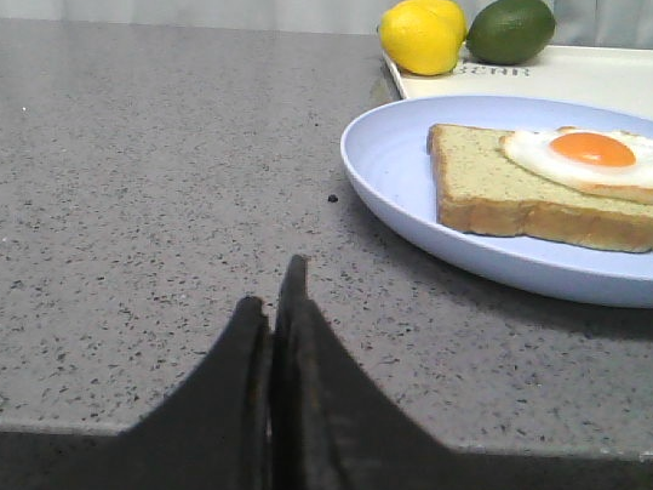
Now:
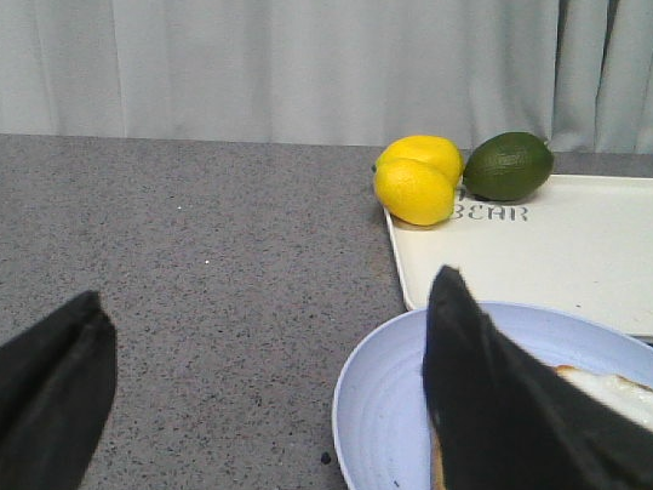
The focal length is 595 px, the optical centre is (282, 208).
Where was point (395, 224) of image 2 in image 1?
[399, 72]
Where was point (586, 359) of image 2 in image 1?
hidden
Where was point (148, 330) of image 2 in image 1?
[155, 127]
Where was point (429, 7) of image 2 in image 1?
out of view
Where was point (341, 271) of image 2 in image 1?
[345, 101]
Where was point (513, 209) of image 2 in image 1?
[515, 69]
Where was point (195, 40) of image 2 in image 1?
out of view
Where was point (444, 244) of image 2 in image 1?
[447, 85]
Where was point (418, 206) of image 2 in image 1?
[422, 48]
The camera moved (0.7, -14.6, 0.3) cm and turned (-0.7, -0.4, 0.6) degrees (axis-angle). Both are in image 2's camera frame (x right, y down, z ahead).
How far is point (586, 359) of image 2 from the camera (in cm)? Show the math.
In image 1: hidden, so can't triangulate
Depth by eye ≈ 38.5 cm
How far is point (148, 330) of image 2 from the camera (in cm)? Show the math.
In image 1: (155, 127)
Lens distortion: small
Corrected for the turn = (155, 127) rotated by (0.7, 0.4, -0.6) degrees = (158, 121)
Parallax in y = 121 - 330 = -209 px
Pixels from centre = 121 - 208 = -87 px
Depth = (focal length × move down - pixels from centre × move ahead) / parallax = (595 × (-14.6) - (-87) × 0.3) / (-209) = (-8687 - (-26.1)) / (-209) = -8660.9 / (-209) = 41.4 cm
